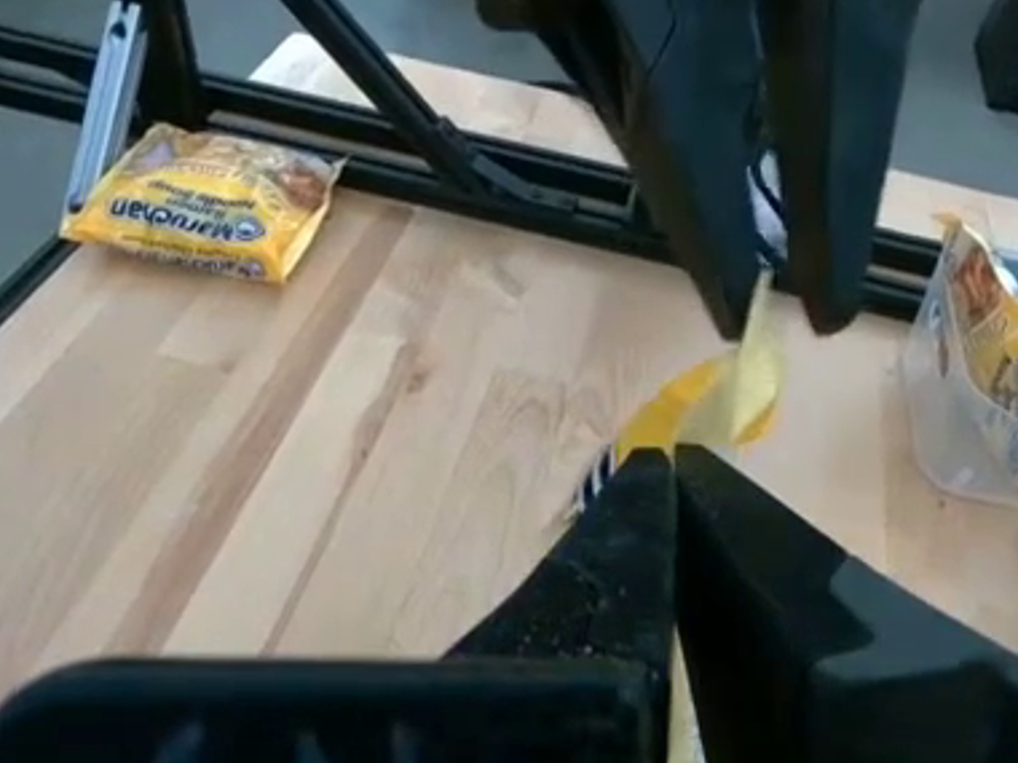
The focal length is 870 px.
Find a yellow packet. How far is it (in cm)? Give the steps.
Location: (207, 204)
Endpoints: (103, 178), (320, 226)
Apparent size = √((320 - 103)² + (226 - 178)²) = 222 px
Real size ≈ 13.8 cm
Depth = focal length × real size / apparent size = 870 × 13.8 / 222 = 54.1 cm
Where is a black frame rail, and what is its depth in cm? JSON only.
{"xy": [427, 164], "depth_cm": 62.1}
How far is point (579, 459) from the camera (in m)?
0.476
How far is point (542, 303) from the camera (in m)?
0.559
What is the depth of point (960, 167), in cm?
234.8
